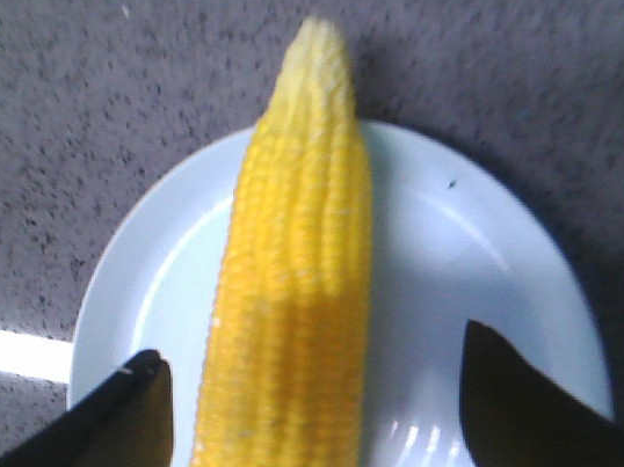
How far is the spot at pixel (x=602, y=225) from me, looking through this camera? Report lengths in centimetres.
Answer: About 17.6cm from the camera.
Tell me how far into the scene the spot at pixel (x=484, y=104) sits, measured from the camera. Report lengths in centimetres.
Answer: 19.0cm.
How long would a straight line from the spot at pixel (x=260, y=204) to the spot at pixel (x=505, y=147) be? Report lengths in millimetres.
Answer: ~85mm
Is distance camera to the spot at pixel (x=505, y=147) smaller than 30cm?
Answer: yes
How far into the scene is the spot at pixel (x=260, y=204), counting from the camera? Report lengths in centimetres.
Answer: It's about 16.0cm away.
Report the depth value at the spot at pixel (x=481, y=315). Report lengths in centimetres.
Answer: It's about 18.1cm away.
